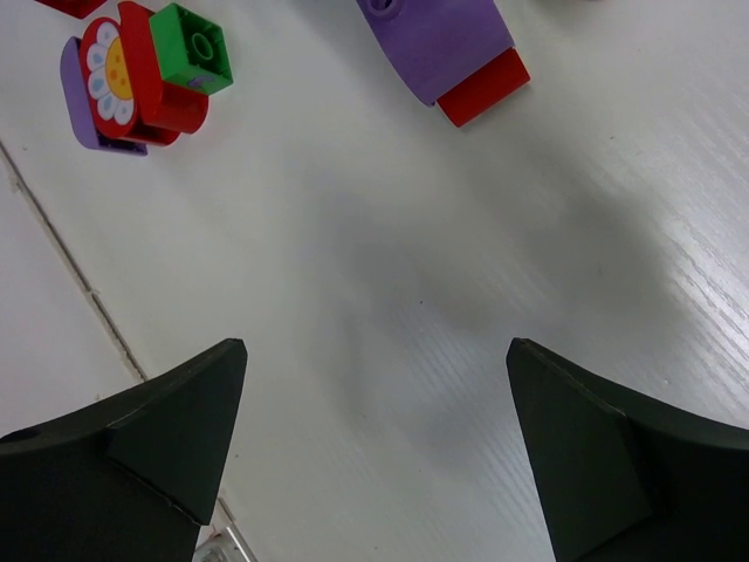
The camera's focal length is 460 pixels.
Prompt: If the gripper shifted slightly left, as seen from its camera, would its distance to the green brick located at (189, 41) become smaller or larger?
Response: smaller

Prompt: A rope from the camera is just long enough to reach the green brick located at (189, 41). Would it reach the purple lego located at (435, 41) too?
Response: yes

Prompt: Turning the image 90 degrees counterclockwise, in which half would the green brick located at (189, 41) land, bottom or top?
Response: bottom

